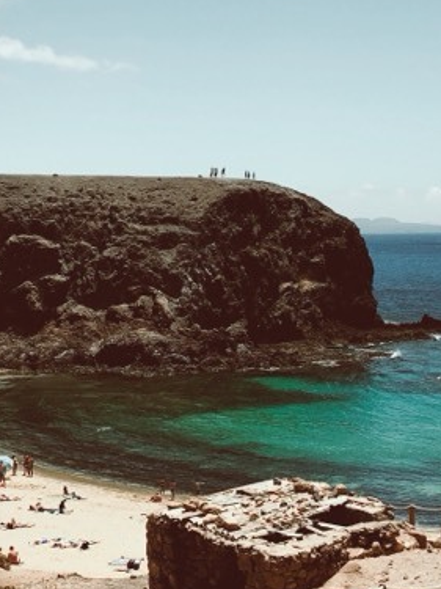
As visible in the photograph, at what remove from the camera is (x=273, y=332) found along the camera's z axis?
72516mm

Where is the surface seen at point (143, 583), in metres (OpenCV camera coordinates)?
(-1.63, 6.06, 17.91)

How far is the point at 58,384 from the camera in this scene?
56532 mm

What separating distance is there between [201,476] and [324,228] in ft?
146

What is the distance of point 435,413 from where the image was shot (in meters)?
47.5

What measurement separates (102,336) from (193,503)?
50.1m

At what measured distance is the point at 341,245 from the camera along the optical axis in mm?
77506

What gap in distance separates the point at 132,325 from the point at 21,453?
26.5 m

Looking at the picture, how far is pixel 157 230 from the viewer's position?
240 ft

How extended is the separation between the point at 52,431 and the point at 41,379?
1398 cm

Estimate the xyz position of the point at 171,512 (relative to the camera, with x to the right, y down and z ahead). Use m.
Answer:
(-0.94, 4.16, 16.24)

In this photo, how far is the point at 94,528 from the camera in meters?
29.2

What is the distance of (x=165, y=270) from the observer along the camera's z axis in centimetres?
7023

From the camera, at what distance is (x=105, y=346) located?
64003 millimetres

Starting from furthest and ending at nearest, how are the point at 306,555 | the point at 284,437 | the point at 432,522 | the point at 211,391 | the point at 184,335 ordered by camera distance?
the point at 184,335
the point at 211,391
the point at 284,437
the point at 432,522
the point at 306,555

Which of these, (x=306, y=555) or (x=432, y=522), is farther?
(x=432, y=522)

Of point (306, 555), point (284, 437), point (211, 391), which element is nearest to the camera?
point (306, 555)

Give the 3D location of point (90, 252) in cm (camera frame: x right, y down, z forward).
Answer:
(-1117, -362, 7150)

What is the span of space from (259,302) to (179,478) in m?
37.9

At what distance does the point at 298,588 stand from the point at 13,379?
4658cm

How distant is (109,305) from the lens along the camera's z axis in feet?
228

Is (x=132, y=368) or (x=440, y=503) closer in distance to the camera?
(x=440, y=503)

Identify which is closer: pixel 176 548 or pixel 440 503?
pixel 176 548
